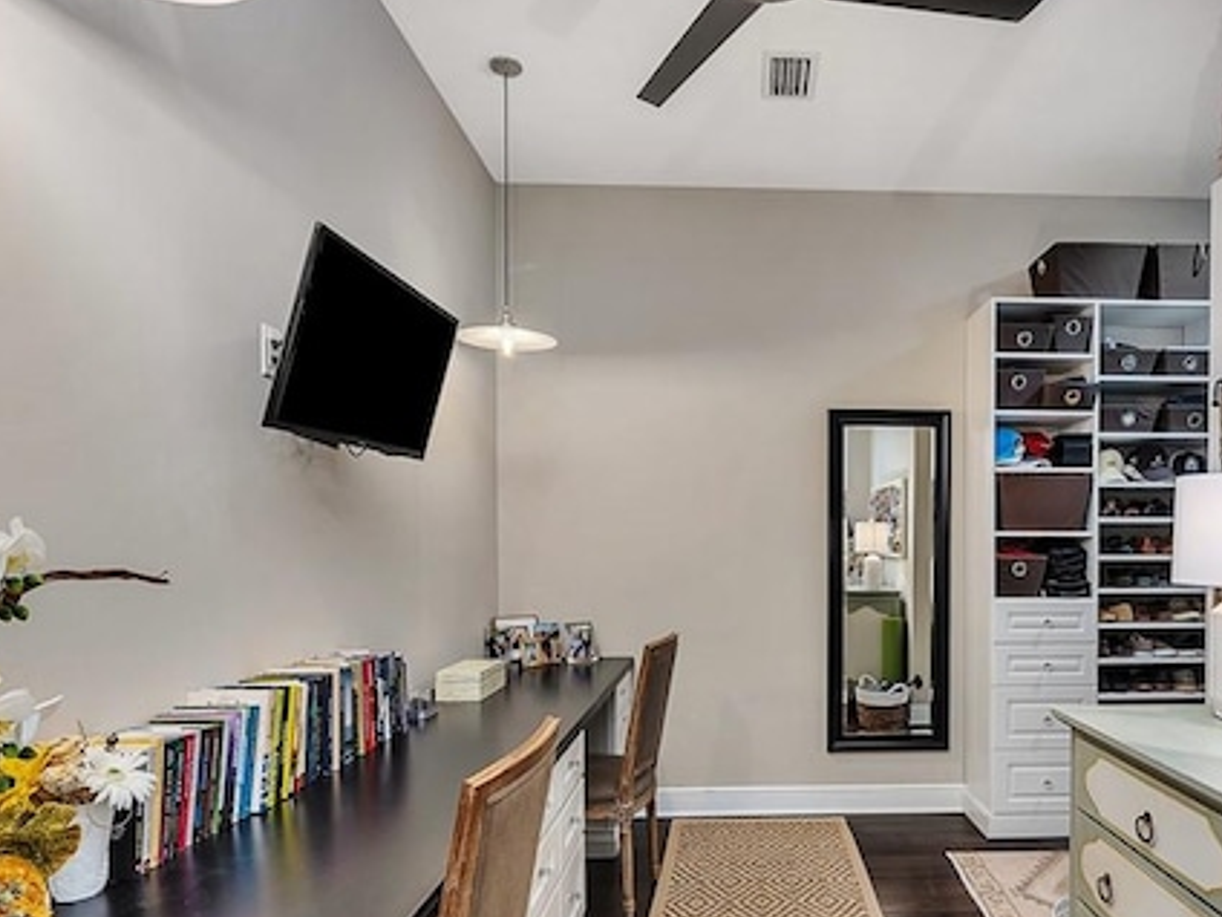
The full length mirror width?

Around 1.9 ft

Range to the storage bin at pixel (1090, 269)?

Around 14.4 ft

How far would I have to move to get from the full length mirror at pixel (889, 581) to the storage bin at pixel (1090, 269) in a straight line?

Around 5.4 ft

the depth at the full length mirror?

Around 15.5 ft

